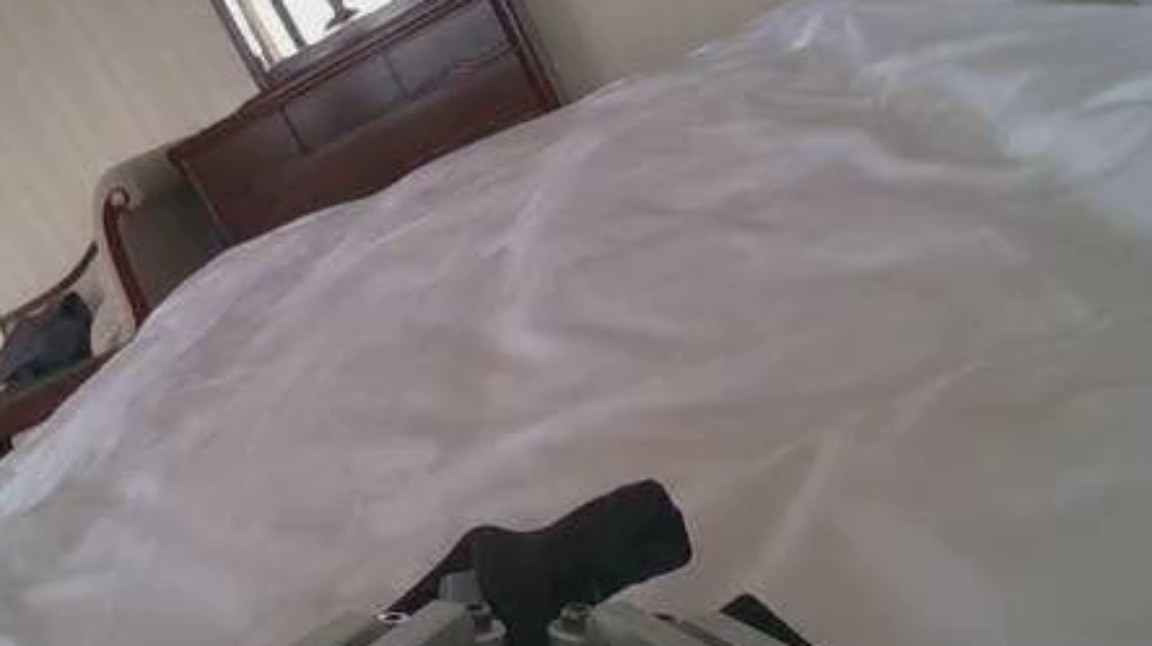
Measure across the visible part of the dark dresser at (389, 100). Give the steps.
True size ~ 110.9 cm
Opposite edges: (197, 191), (526, 37)
Size in the image = sqrt((526 - 197)**2 + (191 - 37)**2) = 363 px
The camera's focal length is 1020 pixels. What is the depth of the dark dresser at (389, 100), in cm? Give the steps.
Depth = focal length * true size / size in the image = 1020 * 110.9 / 363 = 311.6 cm
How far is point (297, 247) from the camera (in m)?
1.387
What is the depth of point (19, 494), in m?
0.875
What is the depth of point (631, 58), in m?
3.312
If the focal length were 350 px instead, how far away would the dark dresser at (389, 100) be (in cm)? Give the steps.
Depth = focal length * true size / size in the image = 350 * 110.9 / 363 = 106.9 cm
